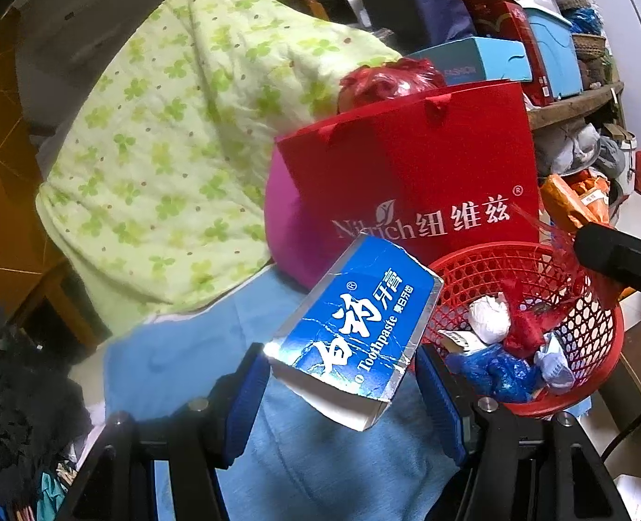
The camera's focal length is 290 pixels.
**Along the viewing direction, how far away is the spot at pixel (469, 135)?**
~252 millimetres

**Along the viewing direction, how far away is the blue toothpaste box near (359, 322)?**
~116 millimetres

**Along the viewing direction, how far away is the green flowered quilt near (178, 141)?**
~932 millimetres

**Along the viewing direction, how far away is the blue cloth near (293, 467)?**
~288 millimetres

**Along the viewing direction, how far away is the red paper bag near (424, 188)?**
~303 millimetres

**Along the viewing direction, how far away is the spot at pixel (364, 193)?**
~344 millimetres

